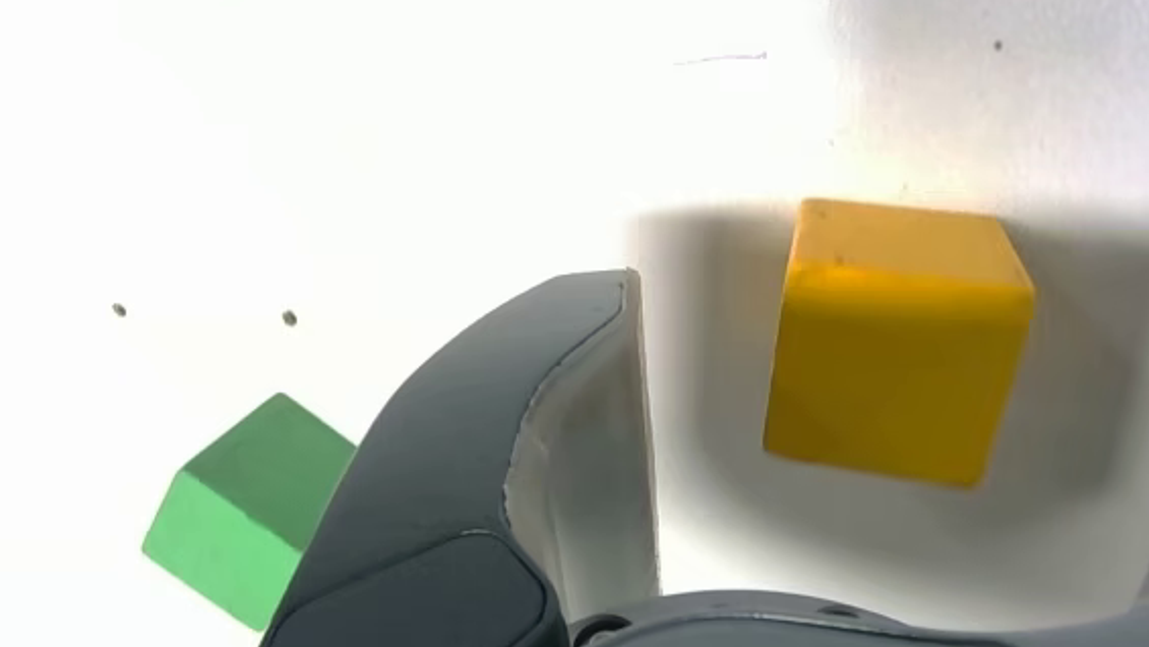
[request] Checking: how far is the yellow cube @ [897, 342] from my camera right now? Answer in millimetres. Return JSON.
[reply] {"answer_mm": 136}
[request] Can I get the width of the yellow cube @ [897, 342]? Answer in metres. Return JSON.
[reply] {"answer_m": 0.040}
